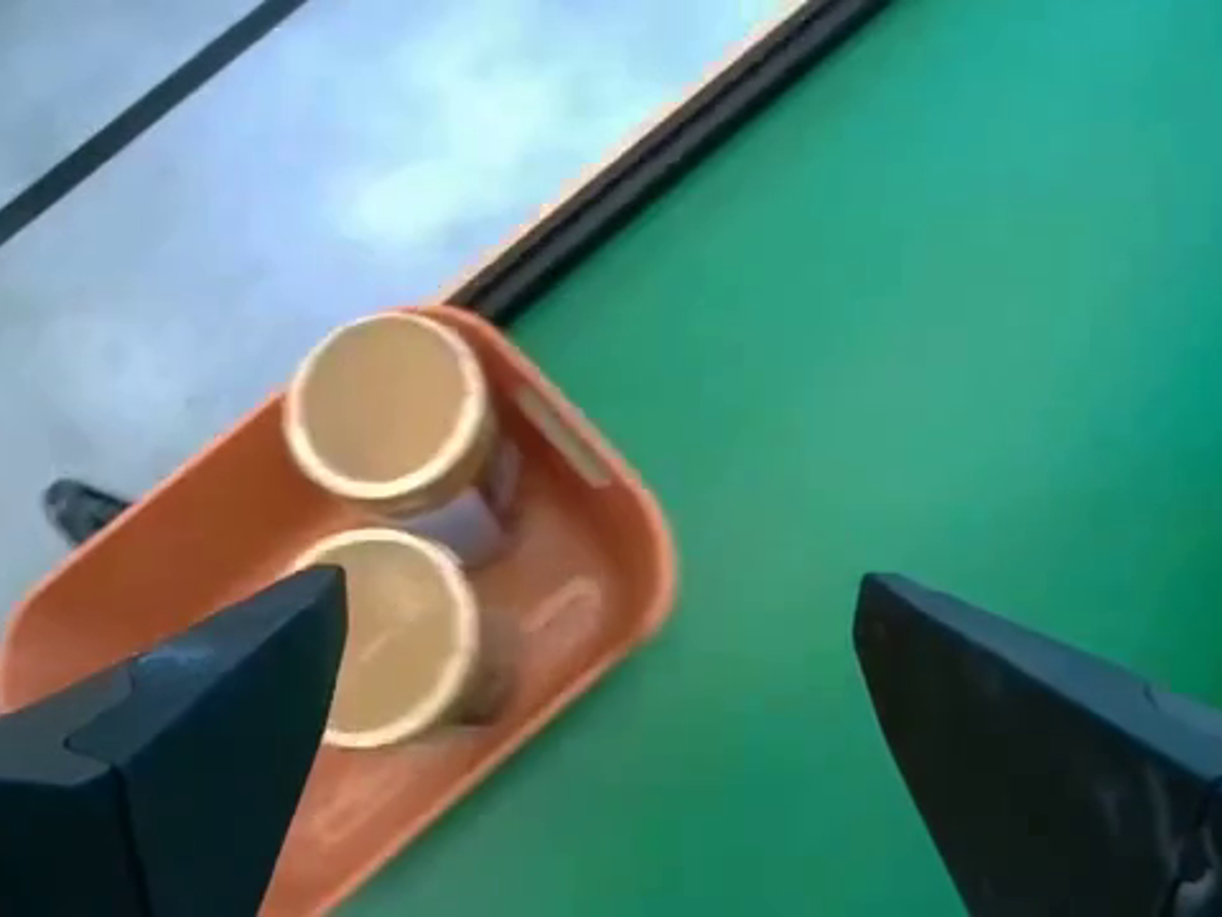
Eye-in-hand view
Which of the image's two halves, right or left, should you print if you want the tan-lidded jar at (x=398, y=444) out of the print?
right

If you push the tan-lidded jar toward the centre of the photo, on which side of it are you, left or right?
left

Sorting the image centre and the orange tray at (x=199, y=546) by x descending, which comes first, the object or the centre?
the centre

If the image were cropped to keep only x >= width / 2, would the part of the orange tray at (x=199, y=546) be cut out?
yes

